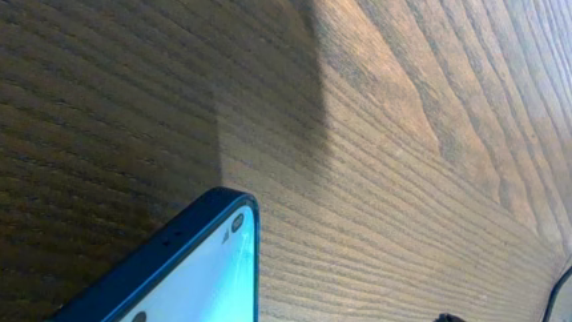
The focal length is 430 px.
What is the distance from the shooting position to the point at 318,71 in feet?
0.415

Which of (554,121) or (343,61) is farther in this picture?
(554,121)

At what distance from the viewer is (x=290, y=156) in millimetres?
127

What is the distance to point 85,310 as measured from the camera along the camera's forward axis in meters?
0.058

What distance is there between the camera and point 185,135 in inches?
3.96

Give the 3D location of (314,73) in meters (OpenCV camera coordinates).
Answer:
(0.008, -0.025, 0.125)

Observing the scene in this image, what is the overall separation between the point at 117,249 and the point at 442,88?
0.137 meters

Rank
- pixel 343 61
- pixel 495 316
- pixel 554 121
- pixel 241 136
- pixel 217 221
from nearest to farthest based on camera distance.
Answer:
pixel 217 221
pixel 241 136
pixel 343 61
pixel 554 121
pixel 495 316

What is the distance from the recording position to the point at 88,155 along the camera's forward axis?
8.6 cm

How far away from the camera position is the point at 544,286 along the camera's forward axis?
1.217 feet

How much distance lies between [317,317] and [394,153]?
6.6 centimetres

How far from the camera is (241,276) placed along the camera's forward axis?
87 mm

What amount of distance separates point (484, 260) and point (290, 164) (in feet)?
0.601

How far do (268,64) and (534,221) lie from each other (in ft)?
0.871

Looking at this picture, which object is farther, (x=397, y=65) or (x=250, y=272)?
(x=397, y=65)

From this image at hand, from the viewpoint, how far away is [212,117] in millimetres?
105

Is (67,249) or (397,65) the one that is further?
(397,65)

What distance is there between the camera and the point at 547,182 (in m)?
0.302

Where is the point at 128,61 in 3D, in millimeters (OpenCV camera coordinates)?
(-32, -20, 88)

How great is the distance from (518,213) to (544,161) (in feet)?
0.129

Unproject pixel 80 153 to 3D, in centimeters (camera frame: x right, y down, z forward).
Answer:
(-4.1, -0.2, 8.5)

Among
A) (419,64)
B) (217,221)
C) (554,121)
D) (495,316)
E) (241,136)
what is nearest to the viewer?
(217,221)

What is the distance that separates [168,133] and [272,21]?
39 mm
